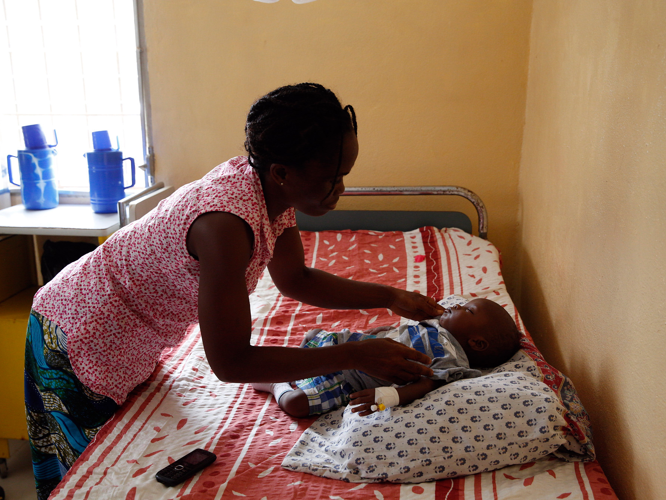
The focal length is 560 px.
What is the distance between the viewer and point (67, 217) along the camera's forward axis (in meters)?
2.61

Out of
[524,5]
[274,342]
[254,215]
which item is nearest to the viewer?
[254,215]

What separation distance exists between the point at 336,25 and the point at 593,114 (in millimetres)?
1499

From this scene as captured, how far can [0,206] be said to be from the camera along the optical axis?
9.31 feet

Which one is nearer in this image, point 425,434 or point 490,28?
point 425,434

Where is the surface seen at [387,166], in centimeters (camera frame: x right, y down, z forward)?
(28, -43, 286)

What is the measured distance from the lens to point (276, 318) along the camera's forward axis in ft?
6.78

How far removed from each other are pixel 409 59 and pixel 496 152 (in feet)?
2.07

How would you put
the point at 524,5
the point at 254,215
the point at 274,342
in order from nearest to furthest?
the point at 254,215, the point at 274,342, the point at 524,5

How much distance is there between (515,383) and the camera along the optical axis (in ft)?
4.45

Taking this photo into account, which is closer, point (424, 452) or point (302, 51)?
point (424, 452)

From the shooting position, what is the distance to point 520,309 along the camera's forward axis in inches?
108

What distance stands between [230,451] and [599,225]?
1.13m

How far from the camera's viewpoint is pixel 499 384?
135 cm

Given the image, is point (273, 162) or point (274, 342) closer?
point (273, 162)

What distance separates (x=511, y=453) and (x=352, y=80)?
80.2 inches

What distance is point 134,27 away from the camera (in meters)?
2.83

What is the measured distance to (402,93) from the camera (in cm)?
277

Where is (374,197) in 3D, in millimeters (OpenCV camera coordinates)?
(217, -272, 2915)

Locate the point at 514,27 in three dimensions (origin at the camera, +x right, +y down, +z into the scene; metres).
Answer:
(0.86, -1.05, 2.65)

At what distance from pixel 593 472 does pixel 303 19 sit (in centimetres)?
232

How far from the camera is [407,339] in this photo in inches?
67.3

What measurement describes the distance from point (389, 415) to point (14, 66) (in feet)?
9.15
